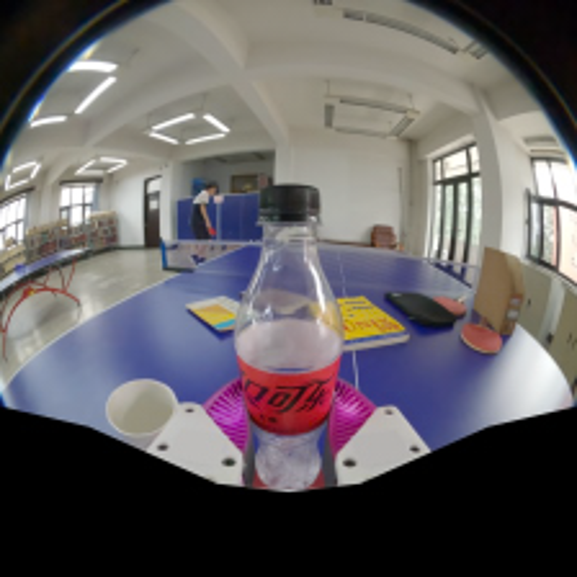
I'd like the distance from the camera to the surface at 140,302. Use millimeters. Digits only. 647
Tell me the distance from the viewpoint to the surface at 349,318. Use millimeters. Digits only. 572
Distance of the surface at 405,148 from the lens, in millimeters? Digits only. 4860
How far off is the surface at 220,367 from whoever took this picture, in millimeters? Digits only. 390
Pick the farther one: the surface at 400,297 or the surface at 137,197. surface at 137,197
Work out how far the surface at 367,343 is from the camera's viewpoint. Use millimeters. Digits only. 464
